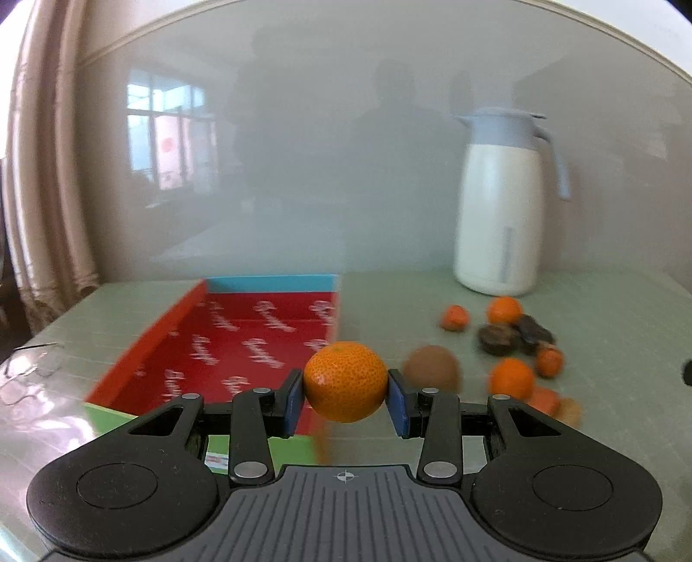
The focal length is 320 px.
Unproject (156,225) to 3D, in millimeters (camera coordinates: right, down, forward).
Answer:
(-369, -144, 548)

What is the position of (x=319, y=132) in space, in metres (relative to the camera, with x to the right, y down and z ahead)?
(-0.041, -0.268, 0.471)

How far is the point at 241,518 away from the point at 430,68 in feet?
1.88

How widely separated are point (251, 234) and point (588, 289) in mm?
589

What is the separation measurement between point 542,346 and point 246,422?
0.941 feet

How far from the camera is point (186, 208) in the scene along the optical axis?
53.3 centimetres

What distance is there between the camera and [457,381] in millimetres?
230

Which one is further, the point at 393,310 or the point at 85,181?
the point at 85,181

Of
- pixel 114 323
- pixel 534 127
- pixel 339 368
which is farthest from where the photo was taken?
pixel 114 323

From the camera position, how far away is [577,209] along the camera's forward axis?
47.4 centimetres

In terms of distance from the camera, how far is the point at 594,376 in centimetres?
24.5

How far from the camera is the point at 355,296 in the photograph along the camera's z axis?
448 millimetres

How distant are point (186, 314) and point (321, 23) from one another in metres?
0.50

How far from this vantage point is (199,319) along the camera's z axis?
1.148ft

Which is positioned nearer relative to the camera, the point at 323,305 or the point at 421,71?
the point at 323,305

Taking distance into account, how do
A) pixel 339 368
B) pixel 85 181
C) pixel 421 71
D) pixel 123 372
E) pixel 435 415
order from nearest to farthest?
pixel 435 415, pixel 339 368, pixel 123 372, pixel 421 71, pixel 85 181

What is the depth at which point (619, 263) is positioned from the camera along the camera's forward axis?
49.9 cm

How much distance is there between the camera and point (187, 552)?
0.114 feet

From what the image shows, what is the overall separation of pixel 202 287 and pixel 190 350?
81 millimetres

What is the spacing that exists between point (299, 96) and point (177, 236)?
0.34 m

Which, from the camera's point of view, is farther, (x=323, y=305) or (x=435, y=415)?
(x=323, y=305)

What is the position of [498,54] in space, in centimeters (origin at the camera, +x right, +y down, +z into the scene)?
(26.0, -41.4, 38.3)

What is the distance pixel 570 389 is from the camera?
0.780 feet
